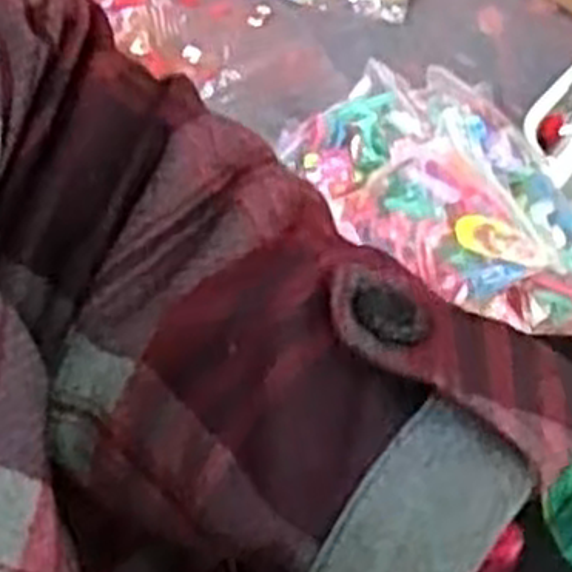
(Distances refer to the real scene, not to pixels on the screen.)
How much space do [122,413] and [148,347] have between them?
0.072 ft

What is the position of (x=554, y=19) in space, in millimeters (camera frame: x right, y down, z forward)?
(225, -223, 959)

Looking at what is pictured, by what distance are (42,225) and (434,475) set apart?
0.378ft

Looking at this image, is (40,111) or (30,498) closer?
(30,498)

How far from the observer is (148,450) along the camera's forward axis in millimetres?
290

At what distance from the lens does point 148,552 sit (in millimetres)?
380

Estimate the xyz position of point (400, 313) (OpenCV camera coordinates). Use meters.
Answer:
(0.026, 0.006, 0.272)

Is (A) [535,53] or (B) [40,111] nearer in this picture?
(B) [40,111]

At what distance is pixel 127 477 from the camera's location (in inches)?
11.65

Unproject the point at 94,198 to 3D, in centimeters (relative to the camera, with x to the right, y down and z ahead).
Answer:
(-4.7, -2.2, 29.7)

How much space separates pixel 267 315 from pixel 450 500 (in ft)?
0.200

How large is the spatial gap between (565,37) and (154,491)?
0.752m

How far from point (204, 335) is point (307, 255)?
32 millimetres

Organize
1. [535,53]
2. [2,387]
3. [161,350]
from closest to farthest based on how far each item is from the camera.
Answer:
[2,387], [161,350], [535,53]

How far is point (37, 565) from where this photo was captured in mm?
250

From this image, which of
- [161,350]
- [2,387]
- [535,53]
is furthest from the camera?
[535,53]

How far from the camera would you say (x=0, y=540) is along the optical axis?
24.3 centimetres

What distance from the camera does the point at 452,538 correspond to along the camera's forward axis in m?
0.245

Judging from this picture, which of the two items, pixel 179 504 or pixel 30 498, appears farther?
pixel 179 504

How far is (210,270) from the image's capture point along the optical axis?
0.285m

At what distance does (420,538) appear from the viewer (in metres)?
0.247

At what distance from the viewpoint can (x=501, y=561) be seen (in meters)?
0.245
